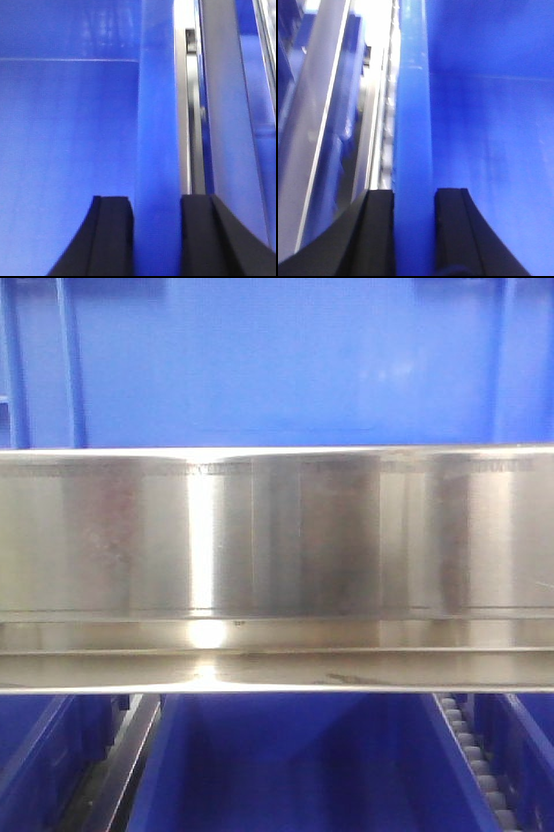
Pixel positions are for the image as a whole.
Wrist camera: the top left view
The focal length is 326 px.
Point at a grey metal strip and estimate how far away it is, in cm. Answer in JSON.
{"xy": [219, 112], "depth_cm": 29.2}
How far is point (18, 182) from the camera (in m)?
0.265
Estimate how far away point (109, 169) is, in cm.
29.6
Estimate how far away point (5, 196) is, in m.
0.259
